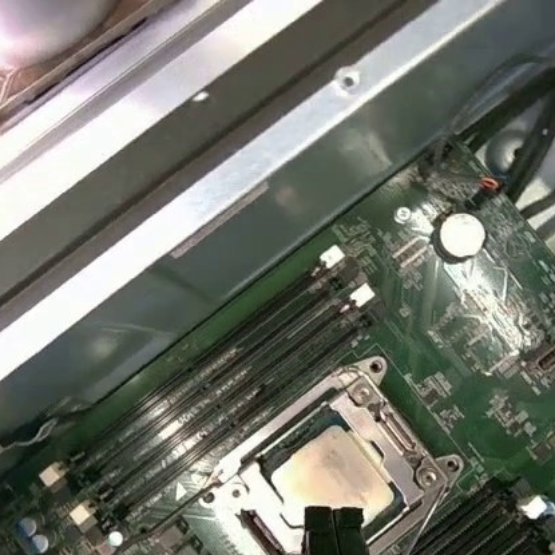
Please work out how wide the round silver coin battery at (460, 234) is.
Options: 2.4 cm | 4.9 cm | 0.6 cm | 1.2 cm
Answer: 2.4 cm
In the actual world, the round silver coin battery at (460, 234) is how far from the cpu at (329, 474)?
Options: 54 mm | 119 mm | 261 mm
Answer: 119 mm
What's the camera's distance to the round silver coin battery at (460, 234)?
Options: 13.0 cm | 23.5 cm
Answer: 23.5 cm
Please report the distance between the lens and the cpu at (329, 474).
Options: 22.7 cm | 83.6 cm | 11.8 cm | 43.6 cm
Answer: 22.7 cm
